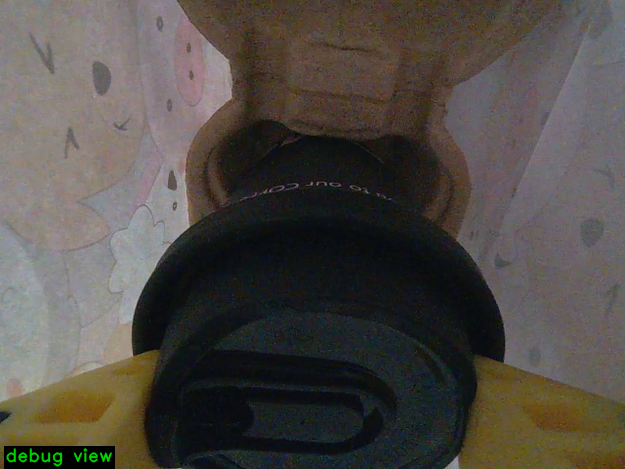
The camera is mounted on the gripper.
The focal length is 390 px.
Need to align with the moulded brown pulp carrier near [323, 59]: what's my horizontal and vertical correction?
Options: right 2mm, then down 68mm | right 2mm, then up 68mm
right 2mm, then up 68mm
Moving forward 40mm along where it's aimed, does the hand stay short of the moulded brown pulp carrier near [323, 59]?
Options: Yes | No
Yes
